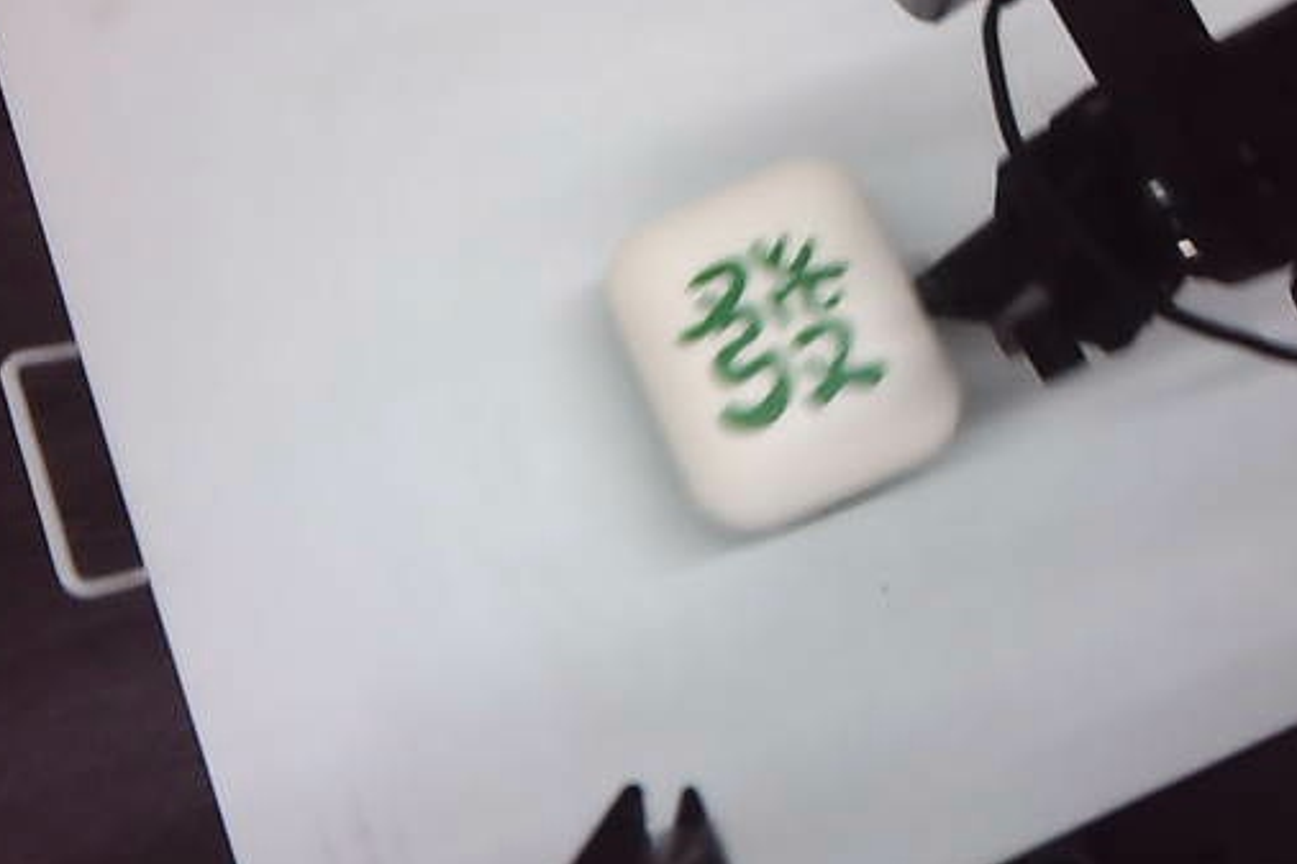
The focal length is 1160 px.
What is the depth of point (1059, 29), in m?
0.44
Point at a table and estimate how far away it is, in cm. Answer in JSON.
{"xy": [388, 52], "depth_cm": 41.2}
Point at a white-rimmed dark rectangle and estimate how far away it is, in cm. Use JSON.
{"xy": [67, 465], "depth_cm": 39.3}
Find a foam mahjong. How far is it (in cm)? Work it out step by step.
Pixel: (777, 344)
Edge pixels: (715, 197), (850, 498)
Span in pixels = sqrt((850 - 715)**2 + (498 - 197)**2) = 330 px
Actual span ~ 10.0 cm
Distance = focal length * actual span / span in pixels = 1160 * 10.0 / 330 = 35.2 cm
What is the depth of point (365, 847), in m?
0.35
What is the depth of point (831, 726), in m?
0.37
